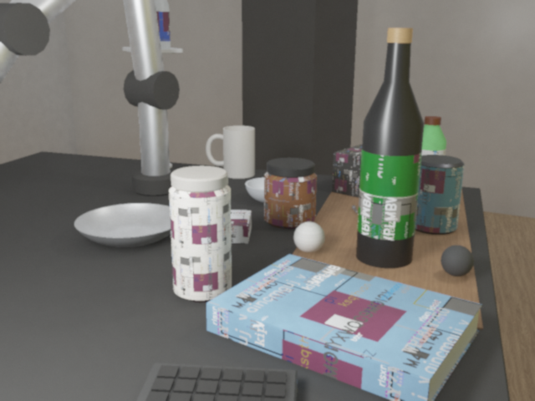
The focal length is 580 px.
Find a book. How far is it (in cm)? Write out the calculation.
Position in the image: (349, 326)
Endpoints: (219, 295), (461, 358)
Size in the image = √((461 − 219)² + (358 − 295)²) = 250 px
True size ≈ 24.6 cm
Distance = focal length × true size ÷ size in the image = 580 × 24.6 ÷ 250 = 57.1 cm
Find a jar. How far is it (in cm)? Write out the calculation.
Position in the image: (289, 192)
Endpoints: (290, 158), (290, 228)
Size in the image = 228 − 158 = 70 px
True size ≈ 11.1 cm
Distance = focal length × true size ÷ size in the image = 580 × 11.1 ÷ 70 = 92.0 cm
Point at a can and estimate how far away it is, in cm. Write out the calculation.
Position in the image: (439, 194)
Endpoints: (436, 234), (443, 155)
Size in the image = √((443 − 436)² + (234 − 155)²) = 79 px
True size ≈ 11.9 cm
Distance = focal length × true size ÷ size in the image = 580 × 11.9 ÷ 79 = 87.4 cm
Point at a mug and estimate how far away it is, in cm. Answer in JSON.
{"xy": [235, 151], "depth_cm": 117.6}
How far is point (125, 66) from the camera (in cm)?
428.8
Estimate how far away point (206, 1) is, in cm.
387.0
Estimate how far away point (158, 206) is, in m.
0.91
